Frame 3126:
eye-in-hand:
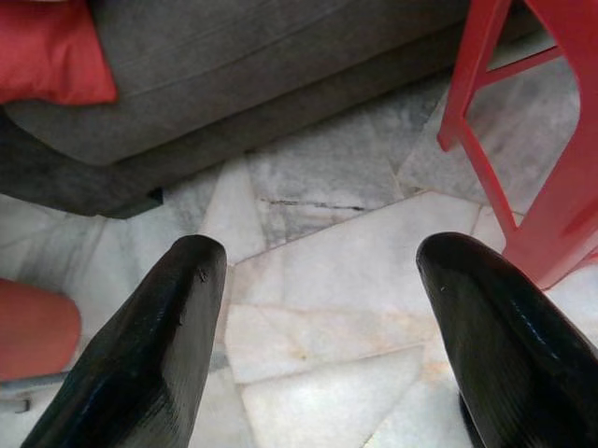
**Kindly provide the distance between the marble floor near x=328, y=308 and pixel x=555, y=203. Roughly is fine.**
About 41 centimetres

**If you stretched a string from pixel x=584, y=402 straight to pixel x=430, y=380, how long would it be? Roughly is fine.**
About 61 centimetres

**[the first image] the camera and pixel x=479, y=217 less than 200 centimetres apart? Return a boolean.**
True

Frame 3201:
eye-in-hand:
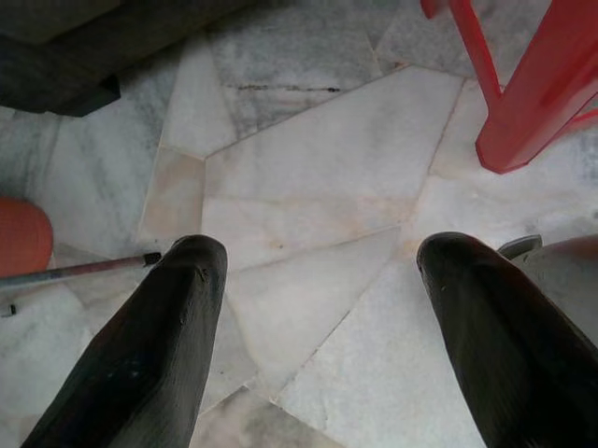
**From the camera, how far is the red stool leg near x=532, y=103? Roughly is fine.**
About 40 centimetres

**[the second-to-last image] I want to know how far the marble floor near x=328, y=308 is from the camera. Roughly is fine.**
About 70 centimetres

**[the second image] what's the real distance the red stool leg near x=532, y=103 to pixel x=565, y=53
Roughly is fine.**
About 8 centimetres

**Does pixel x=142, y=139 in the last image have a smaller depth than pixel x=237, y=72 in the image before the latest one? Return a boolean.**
False

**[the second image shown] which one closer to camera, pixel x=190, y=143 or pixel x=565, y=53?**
Pixel x=565, y=53

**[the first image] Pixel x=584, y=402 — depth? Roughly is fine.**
About 5 centimetres

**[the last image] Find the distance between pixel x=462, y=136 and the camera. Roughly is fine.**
About 61 centimetres

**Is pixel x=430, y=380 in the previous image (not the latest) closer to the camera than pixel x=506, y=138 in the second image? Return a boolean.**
False

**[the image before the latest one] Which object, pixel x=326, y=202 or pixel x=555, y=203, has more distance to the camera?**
Pixel x=326, y=202

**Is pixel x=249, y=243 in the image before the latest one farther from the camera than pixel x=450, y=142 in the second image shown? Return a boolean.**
True

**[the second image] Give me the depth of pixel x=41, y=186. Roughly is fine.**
About 90 centimetres

